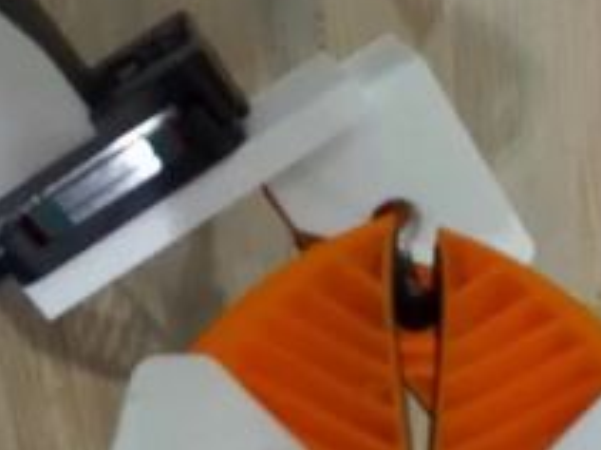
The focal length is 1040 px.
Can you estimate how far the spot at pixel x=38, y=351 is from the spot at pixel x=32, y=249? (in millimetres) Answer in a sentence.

Going straight from the spot at pixel x=32, y=249 to the spot at pixel x=38, y=351 covers 235 mm.

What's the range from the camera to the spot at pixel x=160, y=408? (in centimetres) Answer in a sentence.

In this image, the depth of the spot at pixel x=160, y=408 is roughly 13.4 cm.

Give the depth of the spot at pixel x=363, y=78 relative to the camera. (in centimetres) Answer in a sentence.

The camera is separated from the spot at pixel x=363, y=78 by 20.7 cm.

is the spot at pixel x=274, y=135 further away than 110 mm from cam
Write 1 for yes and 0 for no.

1

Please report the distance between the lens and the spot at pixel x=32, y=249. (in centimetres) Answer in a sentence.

The distance from the camera to the spot at pixel x=32, y=249 is 19.3 cm.

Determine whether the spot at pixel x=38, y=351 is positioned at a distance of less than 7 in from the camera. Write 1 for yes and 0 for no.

0

